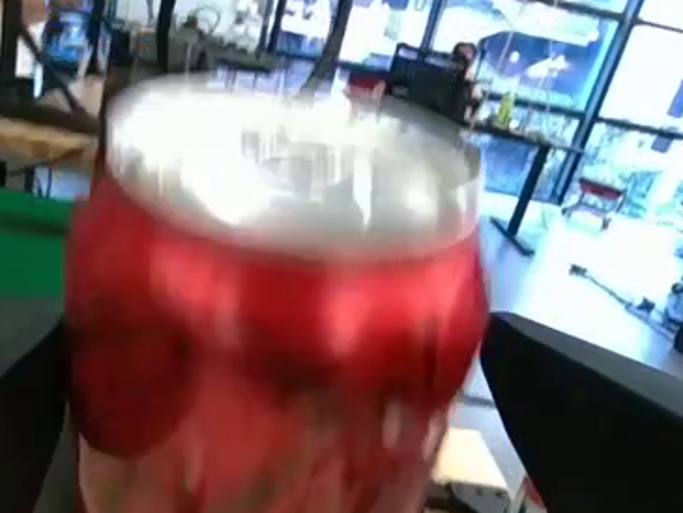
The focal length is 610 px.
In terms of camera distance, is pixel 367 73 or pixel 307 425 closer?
pixel 307 425

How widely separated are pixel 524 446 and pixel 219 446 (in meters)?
0.05

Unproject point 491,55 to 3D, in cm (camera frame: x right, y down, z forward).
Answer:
(99.0, -136.3, 429.5)

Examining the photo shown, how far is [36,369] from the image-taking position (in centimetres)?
8.3

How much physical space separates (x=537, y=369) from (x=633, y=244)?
4815mm

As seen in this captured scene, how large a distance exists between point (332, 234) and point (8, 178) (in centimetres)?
153.0

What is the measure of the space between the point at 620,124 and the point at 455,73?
133.4 centimetres

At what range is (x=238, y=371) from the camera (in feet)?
0.27

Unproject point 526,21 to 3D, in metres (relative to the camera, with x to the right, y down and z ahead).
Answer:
(1.204, -1.558, 4.234)

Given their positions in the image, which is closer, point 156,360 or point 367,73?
point 156,360

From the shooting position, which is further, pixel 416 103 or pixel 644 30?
pixel 644 30

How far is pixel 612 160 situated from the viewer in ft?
14.76

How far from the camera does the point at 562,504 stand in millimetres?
94

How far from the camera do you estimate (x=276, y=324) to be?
8.0 centimetres

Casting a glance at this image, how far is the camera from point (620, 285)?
12.783 feet

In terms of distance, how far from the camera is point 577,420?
9.0cm

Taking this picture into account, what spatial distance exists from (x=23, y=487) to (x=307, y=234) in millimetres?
54

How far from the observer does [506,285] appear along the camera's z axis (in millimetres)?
3652

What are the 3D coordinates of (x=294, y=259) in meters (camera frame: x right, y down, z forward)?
(-0.006, 0.000, 0.080)

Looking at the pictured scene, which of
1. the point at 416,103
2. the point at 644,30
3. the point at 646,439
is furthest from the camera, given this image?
the point at 644,30

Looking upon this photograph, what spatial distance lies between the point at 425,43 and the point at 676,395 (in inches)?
172.52

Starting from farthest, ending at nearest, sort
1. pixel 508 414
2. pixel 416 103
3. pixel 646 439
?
pixel 416 103
pixel 508 414
pixel 646 439

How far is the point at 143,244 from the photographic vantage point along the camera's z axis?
82 millimetres
